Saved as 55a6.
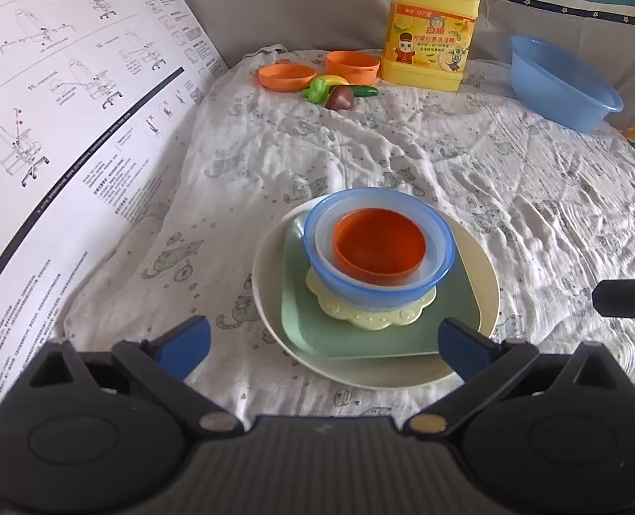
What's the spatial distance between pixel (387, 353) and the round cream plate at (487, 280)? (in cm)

approx. 10 cm

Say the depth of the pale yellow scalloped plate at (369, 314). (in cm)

approx. 24 cm

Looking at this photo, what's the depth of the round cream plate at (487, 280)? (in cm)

approx. 26 cm

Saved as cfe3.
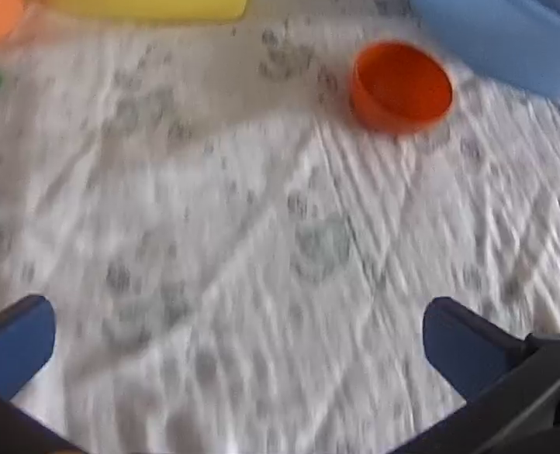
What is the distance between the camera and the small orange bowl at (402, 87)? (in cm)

approx. 36 cm

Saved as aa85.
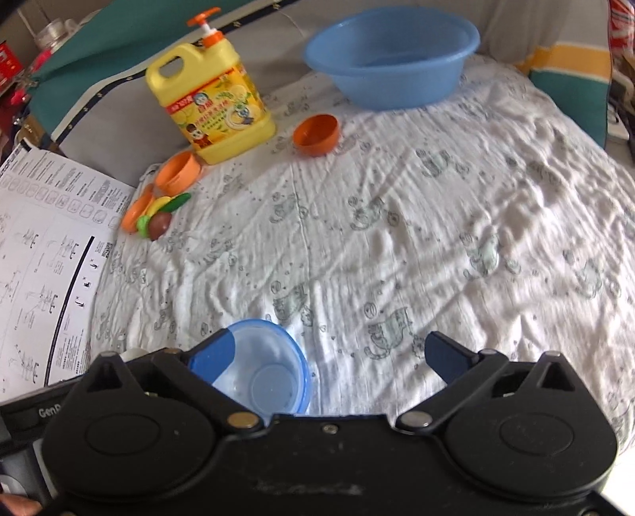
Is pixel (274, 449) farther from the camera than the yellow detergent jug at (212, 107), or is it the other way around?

the yellow detergent jug at (212, 107)

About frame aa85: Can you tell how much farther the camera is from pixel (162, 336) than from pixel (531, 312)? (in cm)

approx. 13 cm

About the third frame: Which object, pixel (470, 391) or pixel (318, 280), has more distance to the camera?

pixel (318, 280)

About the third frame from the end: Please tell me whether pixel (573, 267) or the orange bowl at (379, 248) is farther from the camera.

pixel (573, 267)

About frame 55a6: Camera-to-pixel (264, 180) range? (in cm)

approx. 36 cm

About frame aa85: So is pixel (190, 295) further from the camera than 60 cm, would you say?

no

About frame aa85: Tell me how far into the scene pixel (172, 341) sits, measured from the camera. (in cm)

approx. 31 cm

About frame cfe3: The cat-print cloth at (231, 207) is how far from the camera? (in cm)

approx. 31 cm

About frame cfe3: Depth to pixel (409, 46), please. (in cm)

approx. 36 cm

